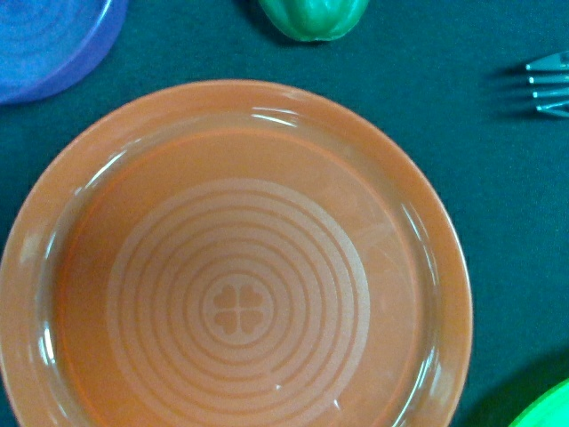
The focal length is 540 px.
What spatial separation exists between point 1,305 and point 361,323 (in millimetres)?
145

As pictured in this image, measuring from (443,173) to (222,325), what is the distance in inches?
4.48

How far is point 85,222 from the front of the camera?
230 mm

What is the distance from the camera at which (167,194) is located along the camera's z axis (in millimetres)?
230

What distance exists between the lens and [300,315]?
22.8cm

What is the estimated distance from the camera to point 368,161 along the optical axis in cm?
22.1

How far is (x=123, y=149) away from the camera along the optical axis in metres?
0.225

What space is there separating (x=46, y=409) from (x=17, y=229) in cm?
7.3

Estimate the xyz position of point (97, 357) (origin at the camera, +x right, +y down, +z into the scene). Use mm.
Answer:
(-79, 60, 228)

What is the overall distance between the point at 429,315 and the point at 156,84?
15.0 cm

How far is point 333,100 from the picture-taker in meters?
0.231

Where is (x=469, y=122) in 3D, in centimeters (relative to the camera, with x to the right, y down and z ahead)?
(7.8, -3.9, 23.1)

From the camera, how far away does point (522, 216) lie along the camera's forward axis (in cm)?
23.0

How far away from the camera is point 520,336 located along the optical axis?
22.9cm

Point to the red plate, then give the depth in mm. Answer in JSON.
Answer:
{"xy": [236, 268], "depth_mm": 230}
